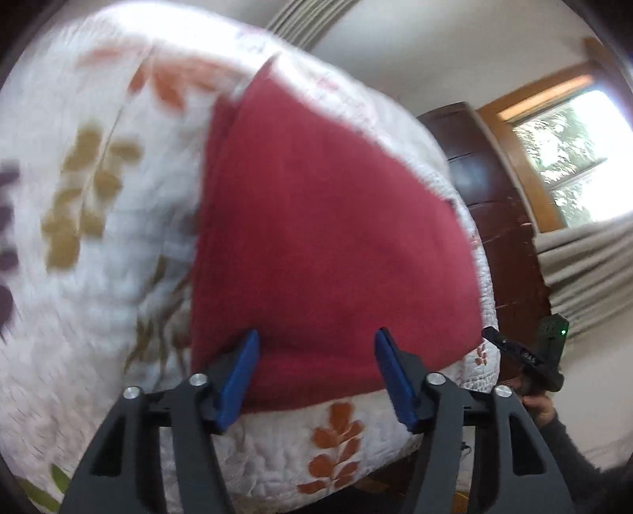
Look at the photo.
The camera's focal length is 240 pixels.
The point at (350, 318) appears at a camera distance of 15.8 cm.
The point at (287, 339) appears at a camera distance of 13.0 cm.
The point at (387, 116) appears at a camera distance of 97.7 cm.
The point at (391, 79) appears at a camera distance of 145.6 cm.
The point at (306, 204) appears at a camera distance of 15.5 cm.
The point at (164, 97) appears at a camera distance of 11.2 cm.
